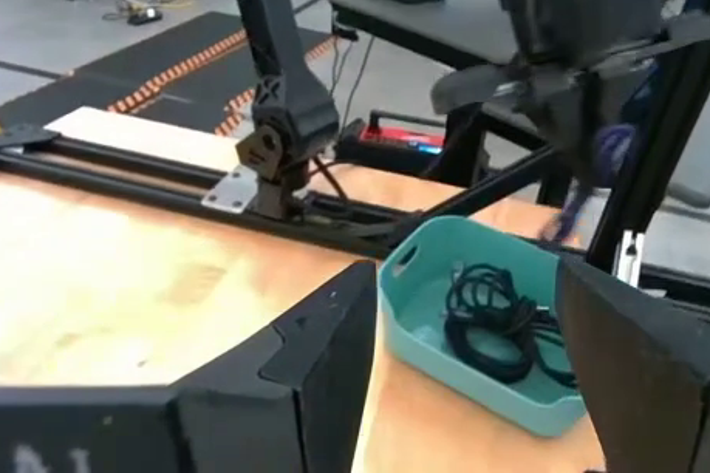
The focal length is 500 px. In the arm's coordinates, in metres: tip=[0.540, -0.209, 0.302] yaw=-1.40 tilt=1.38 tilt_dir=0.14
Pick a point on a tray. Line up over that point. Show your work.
Tray: at (429, 325)
Spot straight below the gripper: below the image
Error right in the image ≈ 0.043 m
Error up in the image ≈ 0.268 m
Image right, in the arm's axes = (cos(yaw), sin(yaw)) = (cos(-1.40), sin(-1.40)) = (0.170, -0.985)
Image up, in the arm's axes = (-sin(yaw), cos(yaw)) = (0.985, 0.170)
Move = error right × image right + error up × image up = 0.043 × (0.170, -0.985) + 0.268 × (0.985, 0.170) = (0.271, 0.003) m
Target = tip + move = (0.540, -0.209) + (0.271, 0.003) = (0.811, -0.206) m
Distance to move = √(0.271² + 0.003²) = 0.271 m
Lined up before moving (within 0.02 m)? 0.271 ≥ 0.02, so no
